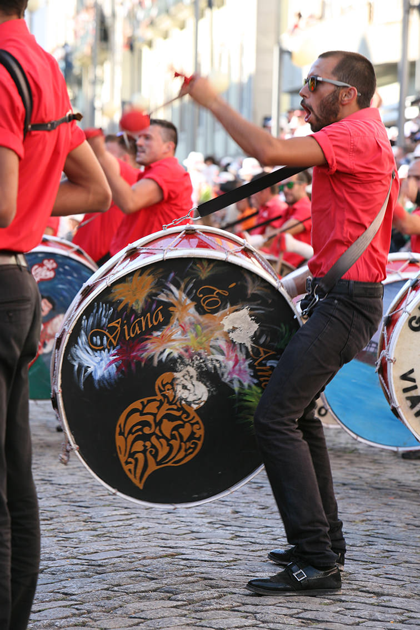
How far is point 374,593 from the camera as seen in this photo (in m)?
7.34

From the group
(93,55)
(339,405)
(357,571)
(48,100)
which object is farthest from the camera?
(93,55)

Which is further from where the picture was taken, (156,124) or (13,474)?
(156,124)

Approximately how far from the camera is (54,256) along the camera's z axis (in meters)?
13.2

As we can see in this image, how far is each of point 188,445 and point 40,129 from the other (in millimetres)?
2702

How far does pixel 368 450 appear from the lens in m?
13.7

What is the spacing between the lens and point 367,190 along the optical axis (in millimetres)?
7297

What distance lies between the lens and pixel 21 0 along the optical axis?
17.3ft

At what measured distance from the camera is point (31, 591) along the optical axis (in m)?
5.60

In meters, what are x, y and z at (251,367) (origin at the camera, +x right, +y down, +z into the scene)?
(0.16, 0.21, 7.75)

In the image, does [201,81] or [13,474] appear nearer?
[13,474]

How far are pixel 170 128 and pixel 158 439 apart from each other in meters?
5.07

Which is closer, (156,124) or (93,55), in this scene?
(156,124)

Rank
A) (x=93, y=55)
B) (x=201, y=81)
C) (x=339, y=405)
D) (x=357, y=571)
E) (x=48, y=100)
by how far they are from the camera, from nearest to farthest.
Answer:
(x=48, y=100), (x=201, y=81), (x=357, y=571), (x=339, y=405), (x=93, y=55)

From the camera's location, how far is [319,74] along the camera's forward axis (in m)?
7.42

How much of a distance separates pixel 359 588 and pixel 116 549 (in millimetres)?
1306

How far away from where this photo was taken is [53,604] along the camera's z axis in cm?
690

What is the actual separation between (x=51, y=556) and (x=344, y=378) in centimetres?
367

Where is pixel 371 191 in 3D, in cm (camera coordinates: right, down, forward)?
(60, -46, 731)

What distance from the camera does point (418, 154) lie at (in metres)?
15.6

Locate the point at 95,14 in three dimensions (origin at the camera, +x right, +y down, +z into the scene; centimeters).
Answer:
(-430, -1131, 7438)

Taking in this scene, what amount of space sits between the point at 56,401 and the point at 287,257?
1091 centimetres

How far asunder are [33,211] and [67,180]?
0.68 metres
